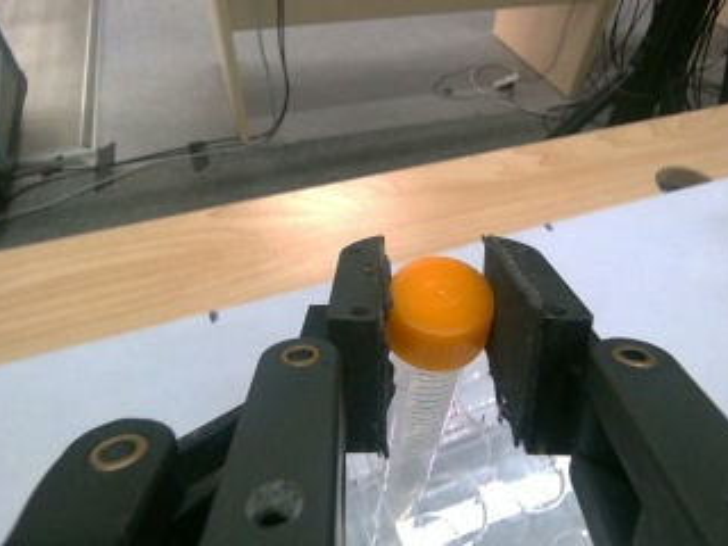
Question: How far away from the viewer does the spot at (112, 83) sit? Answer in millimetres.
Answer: 1772 millimetres

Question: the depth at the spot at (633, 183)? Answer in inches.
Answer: 14.3 inches

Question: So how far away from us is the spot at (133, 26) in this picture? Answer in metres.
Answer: 2.097 metres

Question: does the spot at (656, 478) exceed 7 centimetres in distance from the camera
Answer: no

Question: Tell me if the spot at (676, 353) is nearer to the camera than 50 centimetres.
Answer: yes

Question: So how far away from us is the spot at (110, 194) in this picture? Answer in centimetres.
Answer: 135.8 centimetres

